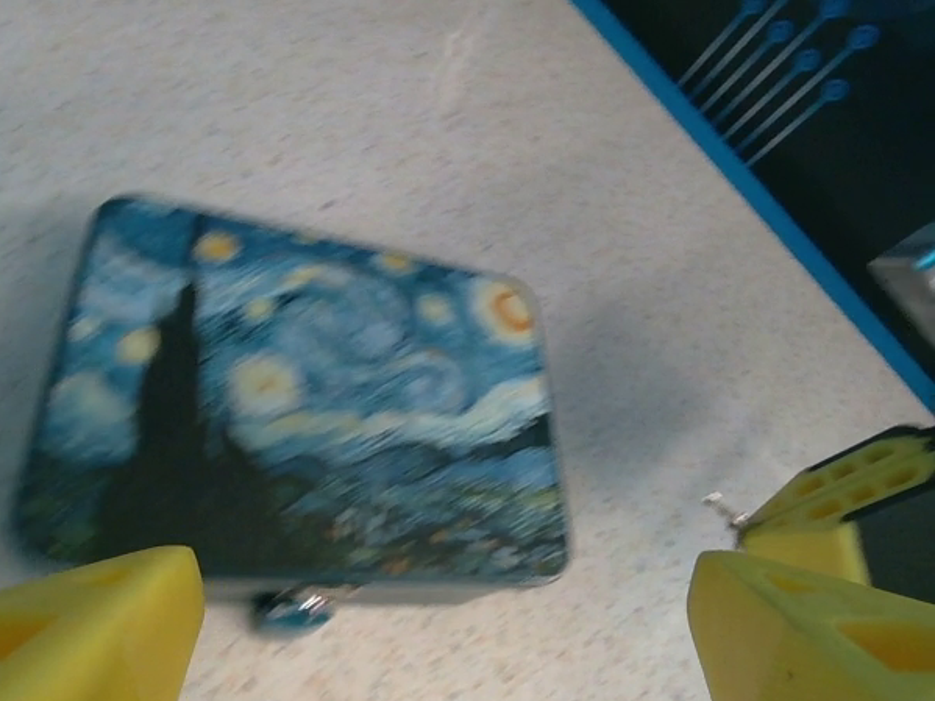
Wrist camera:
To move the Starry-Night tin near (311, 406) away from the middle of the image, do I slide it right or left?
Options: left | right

left

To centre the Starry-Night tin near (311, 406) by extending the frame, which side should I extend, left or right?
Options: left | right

left

